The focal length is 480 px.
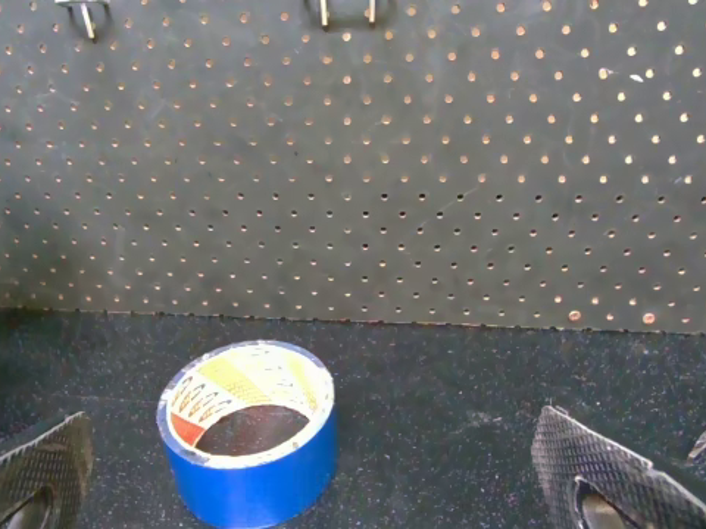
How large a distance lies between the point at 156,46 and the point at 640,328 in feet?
1.293

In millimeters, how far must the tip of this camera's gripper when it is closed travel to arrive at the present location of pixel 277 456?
141

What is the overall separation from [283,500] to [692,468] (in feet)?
0.718

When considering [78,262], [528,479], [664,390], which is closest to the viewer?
[528,479]

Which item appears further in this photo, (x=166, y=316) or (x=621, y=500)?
(x=166, y=316)

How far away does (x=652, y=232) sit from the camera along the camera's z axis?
13.40 inches

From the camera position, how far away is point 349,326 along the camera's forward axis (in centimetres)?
38.1

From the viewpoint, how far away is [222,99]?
12.55 inches

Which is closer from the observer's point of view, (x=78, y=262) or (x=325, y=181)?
(x=325, y=181)

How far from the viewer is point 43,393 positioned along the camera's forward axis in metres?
0.313

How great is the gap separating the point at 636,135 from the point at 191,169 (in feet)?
0.965

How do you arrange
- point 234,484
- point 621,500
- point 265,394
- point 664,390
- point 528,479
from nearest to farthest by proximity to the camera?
point 621,500
point 234,484
point 528,479
point 265,394
point 664,390

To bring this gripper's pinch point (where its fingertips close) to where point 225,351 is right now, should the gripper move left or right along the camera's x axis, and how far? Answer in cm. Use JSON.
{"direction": "left", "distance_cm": 6.6}

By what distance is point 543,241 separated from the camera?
13.69 inches

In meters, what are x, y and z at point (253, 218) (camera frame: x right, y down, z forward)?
(-0.074, -0.034, 0.353)

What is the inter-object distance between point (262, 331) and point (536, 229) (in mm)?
214

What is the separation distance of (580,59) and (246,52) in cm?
20.5

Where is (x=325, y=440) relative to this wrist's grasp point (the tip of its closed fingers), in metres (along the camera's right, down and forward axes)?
(-0.007, 0.060, 0.152)

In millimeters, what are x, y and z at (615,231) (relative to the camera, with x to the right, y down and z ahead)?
(177, -22, 342)

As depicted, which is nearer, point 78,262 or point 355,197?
point 355,197

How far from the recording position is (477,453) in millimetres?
278

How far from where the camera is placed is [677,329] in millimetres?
368

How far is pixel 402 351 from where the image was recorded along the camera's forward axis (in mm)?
354

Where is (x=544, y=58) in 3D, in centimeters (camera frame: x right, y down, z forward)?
(11.5, -12.5, 30.0)

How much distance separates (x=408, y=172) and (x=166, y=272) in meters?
0.204

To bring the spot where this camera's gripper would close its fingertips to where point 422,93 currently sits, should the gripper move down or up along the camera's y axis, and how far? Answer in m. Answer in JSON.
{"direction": "up", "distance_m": 0.141}

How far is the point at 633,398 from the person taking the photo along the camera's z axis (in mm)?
315
